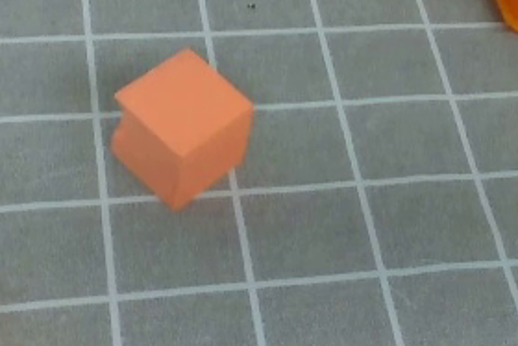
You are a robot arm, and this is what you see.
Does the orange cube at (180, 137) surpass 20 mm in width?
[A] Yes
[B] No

A

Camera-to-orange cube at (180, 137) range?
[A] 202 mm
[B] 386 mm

B

